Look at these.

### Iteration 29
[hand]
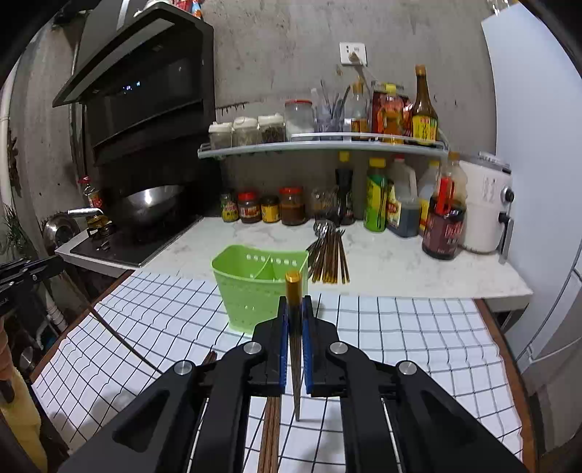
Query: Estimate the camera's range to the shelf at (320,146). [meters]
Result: The camera is 0.587 meters from the shelf at (320,146).
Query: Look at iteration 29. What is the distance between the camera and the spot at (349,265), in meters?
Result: I'd say 0.551 meters.
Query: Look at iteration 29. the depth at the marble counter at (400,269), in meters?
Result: About 0.519 meters from the camera.

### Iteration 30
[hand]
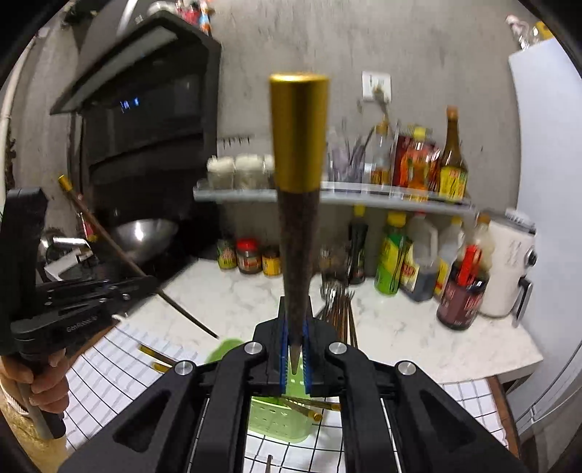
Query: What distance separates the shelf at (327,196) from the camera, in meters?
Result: About 0.533 meters from the camera.
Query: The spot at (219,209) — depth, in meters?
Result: Around 0.760 meters.
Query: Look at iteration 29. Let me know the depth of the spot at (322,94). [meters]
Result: 0.528 meters.

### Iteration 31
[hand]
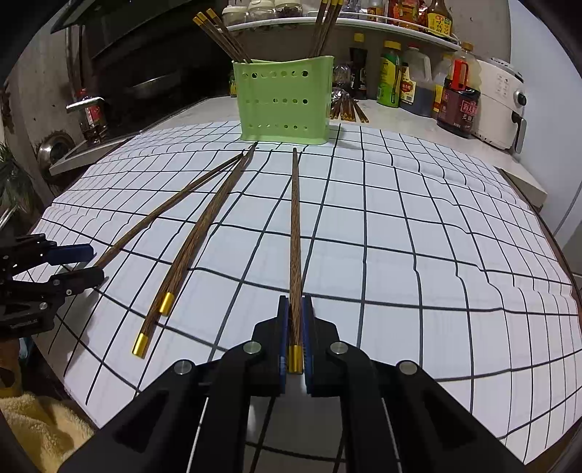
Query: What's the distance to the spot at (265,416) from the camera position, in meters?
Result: About 0.090 meters.
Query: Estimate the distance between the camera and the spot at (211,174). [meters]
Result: Somewhere near 0.245 meters.
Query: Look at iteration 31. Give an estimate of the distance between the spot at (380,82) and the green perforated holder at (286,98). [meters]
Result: Roughly 0.534 meters.

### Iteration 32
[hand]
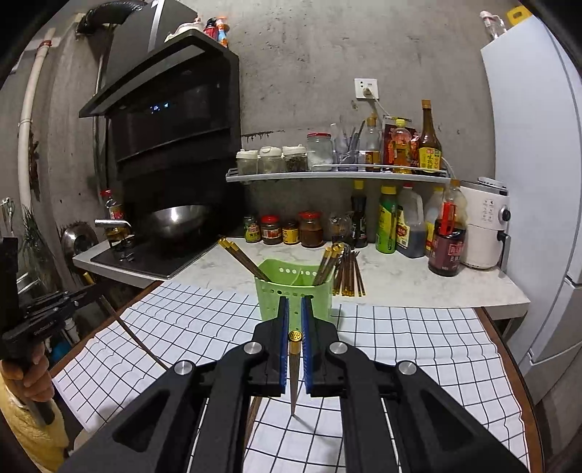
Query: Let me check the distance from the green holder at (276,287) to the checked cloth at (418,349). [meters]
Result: Best guess: 0.297 meters.

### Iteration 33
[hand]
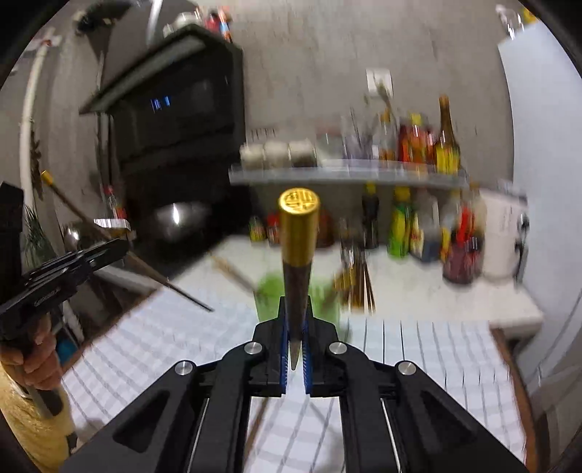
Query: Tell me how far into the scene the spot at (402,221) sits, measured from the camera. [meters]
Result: Roughly 0.668 meters.

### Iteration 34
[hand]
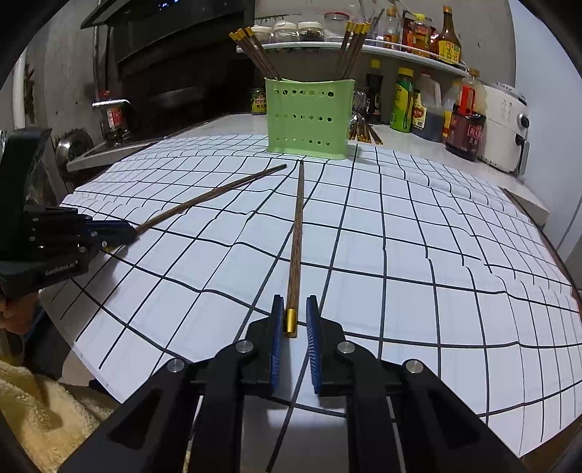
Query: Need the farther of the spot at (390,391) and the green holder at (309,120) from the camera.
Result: Looks like the green holder at (309,120).
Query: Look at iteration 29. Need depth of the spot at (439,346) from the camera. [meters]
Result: The depth is 0.299 meters.
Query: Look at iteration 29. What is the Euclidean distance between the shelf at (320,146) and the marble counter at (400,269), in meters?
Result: About 0.400 meters apart.
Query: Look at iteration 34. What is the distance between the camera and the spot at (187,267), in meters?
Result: That's 0.158 meters.
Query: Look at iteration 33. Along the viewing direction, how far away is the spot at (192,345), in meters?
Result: About 0.402 meters from the camera.
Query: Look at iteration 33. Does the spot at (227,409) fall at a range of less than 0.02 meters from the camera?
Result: No.
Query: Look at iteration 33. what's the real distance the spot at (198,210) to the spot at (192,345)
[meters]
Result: Best guess: 0.714 meters.
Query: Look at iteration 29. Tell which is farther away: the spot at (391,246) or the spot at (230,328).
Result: The spot at (391,246) is further away.
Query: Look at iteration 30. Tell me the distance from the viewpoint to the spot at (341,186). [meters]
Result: Maybe 0.536 meters.
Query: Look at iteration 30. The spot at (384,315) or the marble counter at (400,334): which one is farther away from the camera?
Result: That would be the spot at (384,315).
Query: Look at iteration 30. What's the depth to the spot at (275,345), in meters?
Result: Its depth is about 0.081 meters.
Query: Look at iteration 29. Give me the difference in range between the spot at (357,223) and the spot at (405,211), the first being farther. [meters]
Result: by 0.154 meters
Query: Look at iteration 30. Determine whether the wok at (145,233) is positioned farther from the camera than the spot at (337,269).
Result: Yes.
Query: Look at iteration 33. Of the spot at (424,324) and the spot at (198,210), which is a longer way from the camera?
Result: It's the spot at (198,210).
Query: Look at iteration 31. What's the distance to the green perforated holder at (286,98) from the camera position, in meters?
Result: 0.260 meters, roughly.
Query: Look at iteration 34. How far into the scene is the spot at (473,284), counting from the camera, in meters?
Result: Approximately 0.138 meters.
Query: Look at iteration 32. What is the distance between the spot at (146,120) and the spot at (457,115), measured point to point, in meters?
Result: ~1.433 meters
